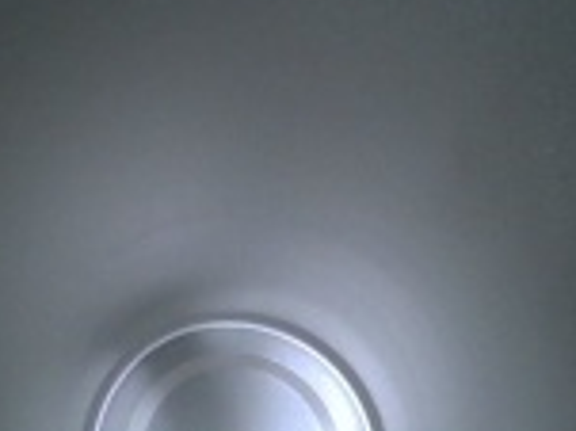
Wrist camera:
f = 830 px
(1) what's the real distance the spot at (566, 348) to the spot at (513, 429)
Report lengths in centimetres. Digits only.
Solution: 1.1
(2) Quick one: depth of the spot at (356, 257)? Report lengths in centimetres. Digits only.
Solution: 11.9
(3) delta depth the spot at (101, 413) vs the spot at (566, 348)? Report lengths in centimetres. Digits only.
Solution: 2.5
